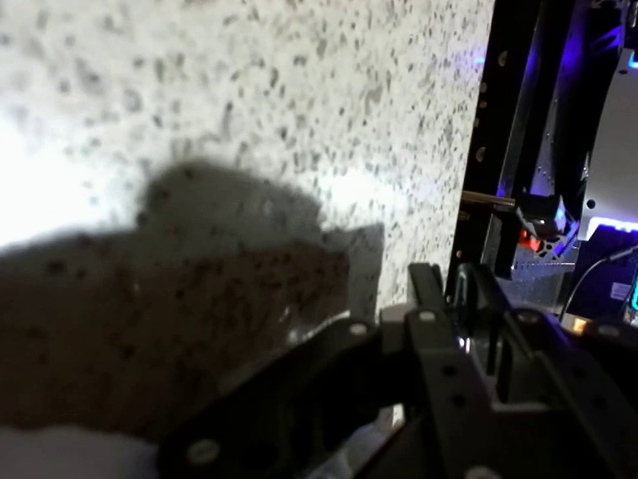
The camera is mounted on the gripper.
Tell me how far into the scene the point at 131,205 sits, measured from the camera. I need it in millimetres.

88

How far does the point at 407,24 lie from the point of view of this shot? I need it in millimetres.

154

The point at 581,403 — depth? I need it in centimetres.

8.5

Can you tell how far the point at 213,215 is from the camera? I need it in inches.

4.1

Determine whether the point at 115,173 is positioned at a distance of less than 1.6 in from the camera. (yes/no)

No.

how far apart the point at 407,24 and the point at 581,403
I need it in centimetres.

12.2

